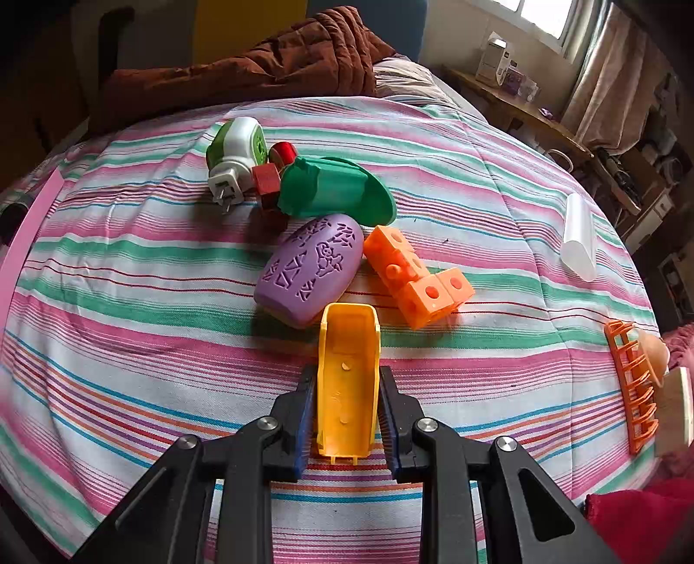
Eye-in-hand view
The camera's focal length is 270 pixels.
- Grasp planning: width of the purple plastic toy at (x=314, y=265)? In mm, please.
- approx. 40 mm
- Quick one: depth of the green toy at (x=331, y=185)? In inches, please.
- approx. 5.4 in
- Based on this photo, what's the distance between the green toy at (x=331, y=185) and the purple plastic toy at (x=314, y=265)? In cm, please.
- approx. 4.9 cm
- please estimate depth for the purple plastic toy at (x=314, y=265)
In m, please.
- approx. 0.127 m
